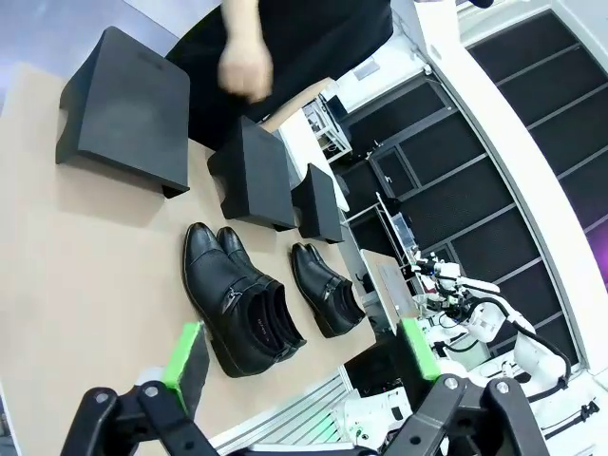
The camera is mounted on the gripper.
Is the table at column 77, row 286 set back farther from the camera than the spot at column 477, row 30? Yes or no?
No
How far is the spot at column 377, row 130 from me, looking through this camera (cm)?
552.5cm
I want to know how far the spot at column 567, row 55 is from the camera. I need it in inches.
143.7in
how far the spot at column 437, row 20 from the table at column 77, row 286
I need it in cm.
551.7cm
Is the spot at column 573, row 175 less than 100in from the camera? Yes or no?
No
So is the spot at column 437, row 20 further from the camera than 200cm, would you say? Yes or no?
Yes
